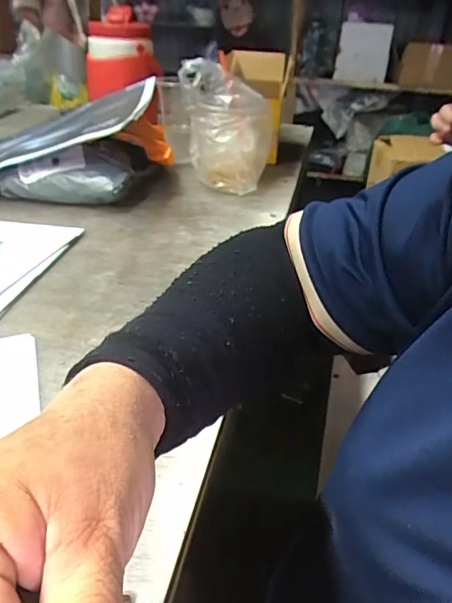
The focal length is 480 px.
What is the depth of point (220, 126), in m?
0.72
